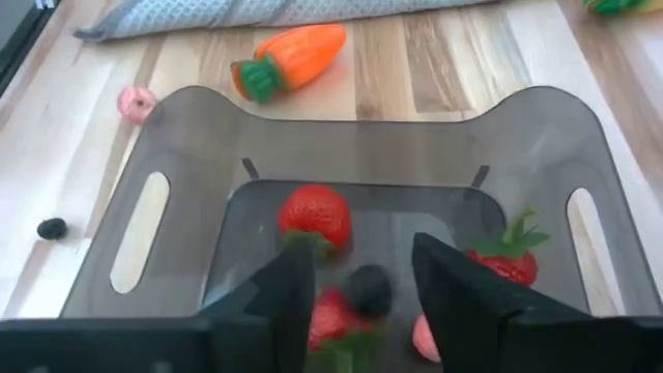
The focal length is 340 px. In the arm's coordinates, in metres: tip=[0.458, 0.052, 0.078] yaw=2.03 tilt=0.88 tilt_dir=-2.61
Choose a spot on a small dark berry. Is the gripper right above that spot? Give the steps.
Small dark berry: at (369, 290)
Spot straight below the gripper: (365, 299)
Offset right in the picture ≈ 0.002 m
Offset up in the picture ≈ 0.004 m
Picture right, in the arm's axes = (cos(yaw), sin(yaw)) = (cos(2.03), sin(2.03)) = (-0.443, 0.896)
Picture up, in the arm's axes = (-sin(yaw), cos(yaw)) = (-0.896, -0.443)
Move = offset right * picture right + offset up * picture up = 0.002 * (-0.443, 0.896) + 0.004 * (-0.896, -0.443) = (-0.004, 0.000) m
Target = tip + move = (0.458, 0.052) + (-0.004, 0.000) = (0.454, 0.052) m
Length of the move = sqrt((-0.004)^2 + 0.000^2) = 0.004 m
Lined up (within 0.02 m)? 0.004 < 0.02, so yes
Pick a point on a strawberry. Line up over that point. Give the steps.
Strawberry: at (314, 216)
Spot straight below the gripper: (365, 299)
Offset right in the picture ≈ -0.025 m
Offset up in the picture ≈ 0.036 m
Picture right, in the arm's axes = (cos(yaw), sin(yaw)) = (cos(2.03), sin(2.03)) = (-0.443, 0.896)
Picture up, in the arm's axes = (-sin(yaw), cos(yaw)) = (-0.896, -0.443)
Move = offset right * picture right + offset up * picture up = -0.025 * (-0.443, 0.896) + 0.036 * (-0.896, -0.443) = (-0.021, -0.038) m
Target = tip + move = (0.458, 0.052) + (-0.021, -0.038) = (0.437, 0.014) m
Length of the move = sqrt((-0.021)^2 + (-0.038)^2) = 0.043 m
Lined up before the move (within 0.02 m)? 0.043 >= 0.02, so no
